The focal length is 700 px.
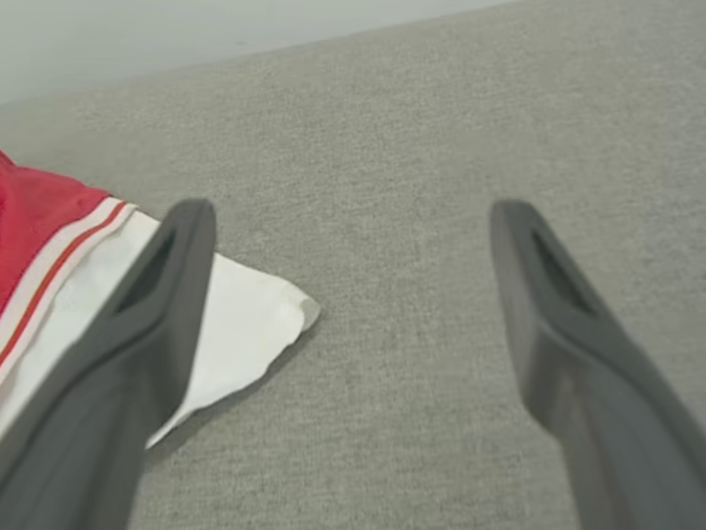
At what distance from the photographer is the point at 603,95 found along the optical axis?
341 millimetres

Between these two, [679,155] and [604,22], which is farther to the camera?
[604,22]

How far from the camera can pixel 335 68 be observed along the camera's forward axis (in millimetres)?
420

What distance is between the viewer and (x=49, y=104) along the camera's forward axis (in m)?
0.474

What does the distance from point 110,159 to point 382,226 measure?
0.590 ft

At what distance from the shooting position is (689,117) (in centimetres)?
31.9

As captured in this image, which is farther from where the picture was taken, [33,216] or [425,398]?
[33,216]

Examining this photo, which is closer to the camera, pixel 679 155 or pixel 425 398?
pixel 425 398

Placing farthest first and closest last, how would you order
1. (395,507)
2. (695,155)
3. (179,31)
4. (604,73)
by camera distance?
1. (179,31)
2. (604,73)
3. (695,155)
4. (395,507)

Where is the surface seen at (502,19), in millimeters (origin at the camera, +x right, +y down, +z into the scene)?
(97, -160, 436)

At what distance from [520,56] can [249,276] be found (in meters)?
0.211

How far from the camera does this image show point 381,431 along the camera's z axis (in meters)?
0.238

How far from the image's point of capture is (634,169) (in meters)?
0.300

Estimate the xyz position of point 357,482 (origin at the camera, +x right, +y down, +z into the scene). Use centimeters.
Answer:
(0.1, 6.8, 22.8)

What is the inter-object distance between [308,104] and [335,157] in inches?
2.46

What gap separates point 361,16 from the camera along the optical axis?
614 millimetres

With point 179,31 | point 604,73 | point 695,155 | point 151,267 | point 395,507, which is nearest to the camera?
point 151,267

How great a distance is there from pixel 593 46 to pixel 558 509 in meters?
0.268

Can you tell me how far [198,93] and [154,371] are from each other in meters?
0.378

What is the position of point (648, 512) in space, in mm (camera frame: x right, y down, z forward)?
(27, 23, 67)

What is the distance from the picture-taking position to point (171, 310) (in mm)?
88

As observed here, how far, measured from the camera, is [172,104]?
1.406 ft

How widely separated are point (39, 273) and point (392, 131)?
18.0 centimetres
